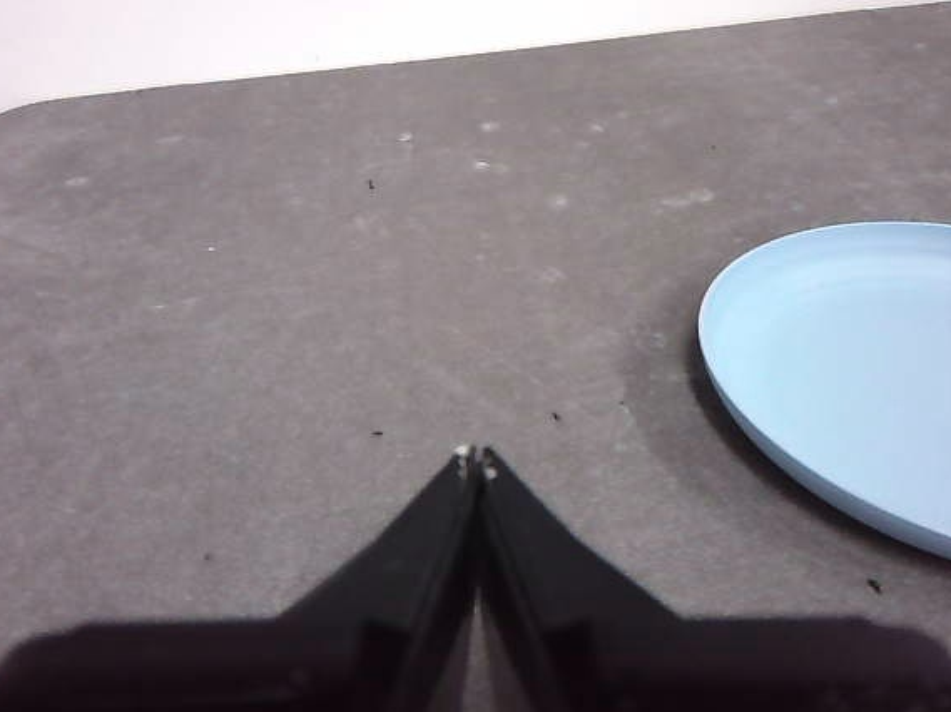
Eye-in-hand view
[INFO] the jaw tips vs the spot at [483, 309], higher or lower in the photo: lower
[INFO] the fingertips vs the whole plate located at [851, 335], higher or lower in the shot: lower
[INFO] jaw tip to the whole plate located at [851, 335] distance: 26.2 centimetres
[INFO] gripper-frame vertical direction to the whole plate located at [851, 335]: down
